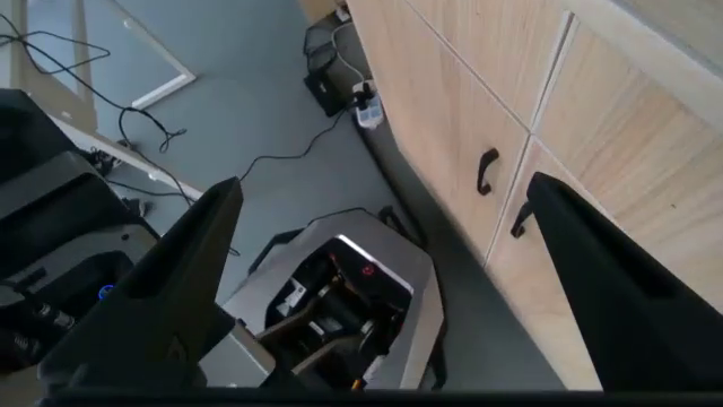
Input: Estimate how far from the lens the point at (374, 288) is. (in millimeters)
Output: 1032 mm
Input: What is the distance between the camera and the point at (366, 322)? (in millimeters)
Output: 1034 mm
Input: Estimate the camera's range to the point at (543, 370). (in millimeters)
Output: 997 mm
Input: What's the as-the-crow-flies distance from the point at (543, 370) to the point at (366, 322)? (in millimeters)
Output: 497 mm
